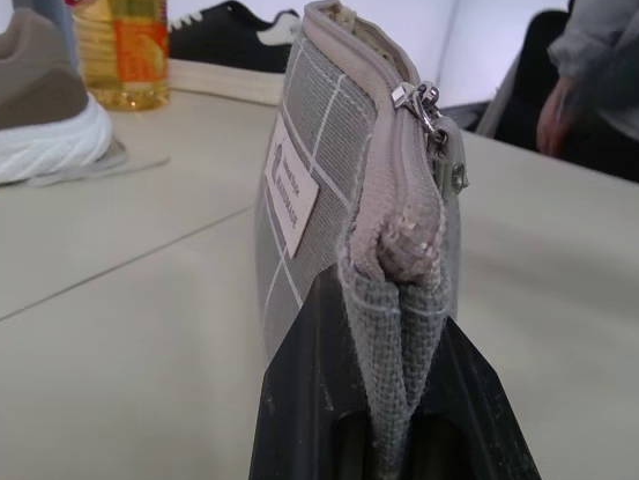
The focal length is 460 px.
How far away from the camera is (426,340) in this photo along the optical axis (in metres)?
0.06

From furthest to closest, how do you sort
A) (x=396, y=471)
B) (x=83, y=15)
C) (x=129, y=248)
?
1. (x=83, y=15)
2. (x=129, y=248)
3. (x=396, y=471)

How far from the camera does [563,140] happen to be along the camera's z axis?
33.76 inches

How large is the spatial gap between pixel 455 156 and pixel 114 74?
1.548 feet

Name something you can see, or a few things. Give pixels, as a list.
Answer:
- pouch [344,190]

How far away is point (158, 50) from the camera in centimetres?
48.8

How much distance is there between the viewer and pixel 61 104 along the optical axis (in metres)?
0.33

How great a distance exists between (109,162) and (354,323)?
364 millimetres

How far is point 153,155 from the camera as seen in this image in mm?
406

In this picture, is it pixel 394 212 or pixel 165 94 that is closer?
pixel 394 212

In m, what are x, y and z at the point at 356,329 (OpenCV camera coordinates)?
(0.005, 0.012, 0.062)

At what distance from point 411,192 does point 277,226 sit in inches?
3.60

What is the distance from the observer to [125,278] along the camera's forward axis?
0.26 meters

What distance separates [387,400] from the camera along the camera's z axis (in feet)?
0.19

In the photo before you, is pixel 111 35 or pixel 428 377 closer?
pixel 428 377

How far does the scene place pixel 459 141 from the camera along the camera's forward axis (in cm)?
9.8

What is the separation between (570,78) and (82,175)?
847mm

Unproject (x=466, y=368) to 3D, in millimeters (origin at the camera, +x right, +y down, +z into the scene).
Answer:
(21, 18, 64)
